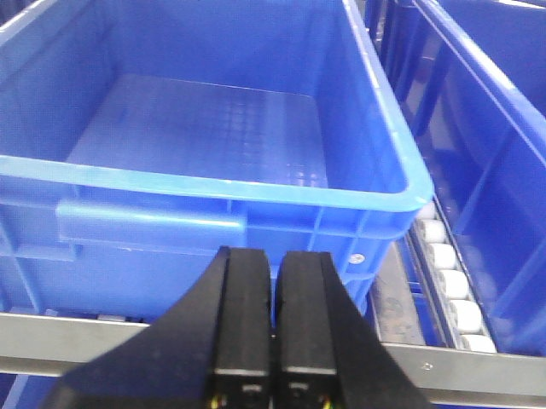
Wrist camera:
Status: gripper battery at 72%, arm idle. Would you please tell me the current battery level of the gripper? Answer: It is at 72%.
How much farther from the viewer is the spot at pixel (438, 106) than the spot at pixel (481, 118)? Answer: 97 mm
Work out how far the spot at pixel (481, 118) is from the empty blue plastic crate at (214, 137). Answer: 301 mm
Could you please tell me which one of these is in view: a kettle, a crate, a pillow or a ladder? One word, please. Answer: Crate
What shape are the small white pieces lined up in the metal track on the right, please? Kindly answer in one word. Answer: Round
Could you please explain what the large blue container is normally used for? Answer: It is normally used for storing and carrying items.
